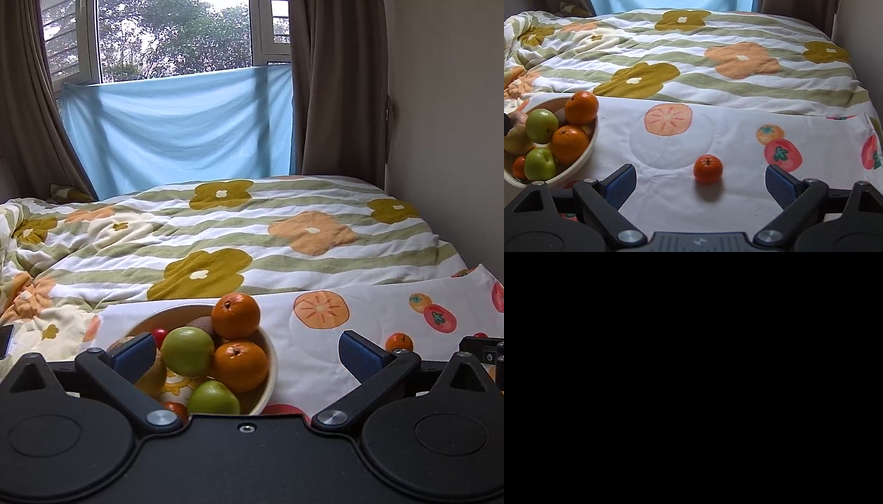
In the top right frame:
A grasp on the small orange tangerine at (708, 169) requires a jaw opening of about 37 mm.
